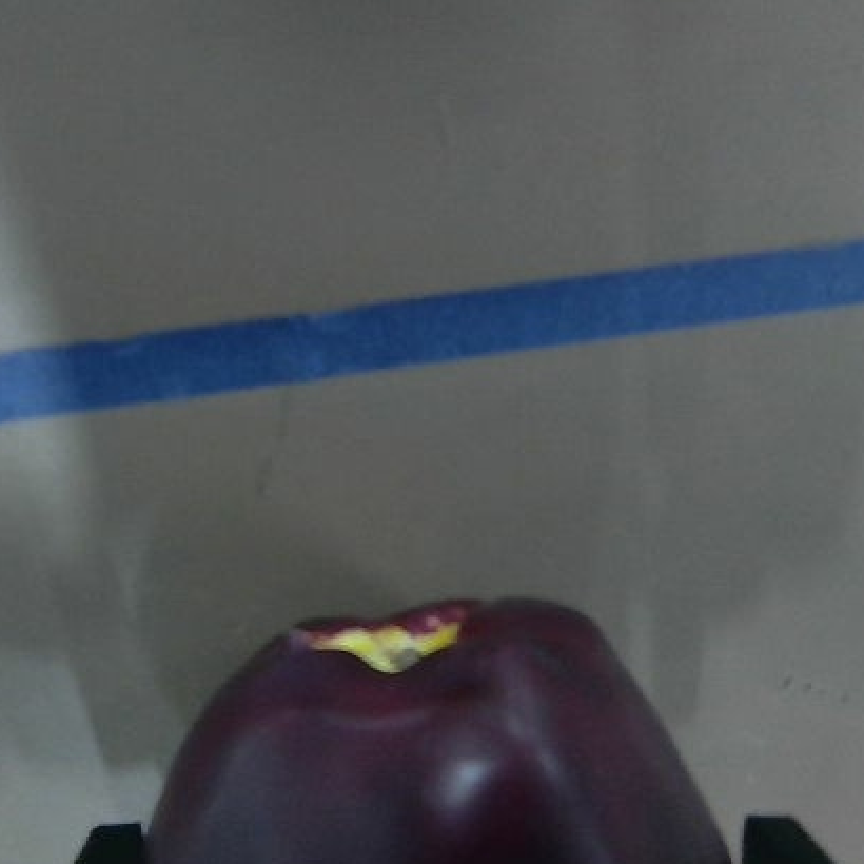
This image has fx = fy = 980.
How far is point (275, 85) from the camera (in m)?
0.12
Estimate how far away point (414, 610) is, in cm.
15.3
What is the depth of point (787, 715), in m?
0.17
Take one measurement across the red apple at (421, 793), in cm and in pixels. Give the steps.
True size ≈ 8.5 cm
Opposite edges: (163, 791), (700, 796)
Apparent size = √((700 − 163)² + (796 − 791)²) = 537 px
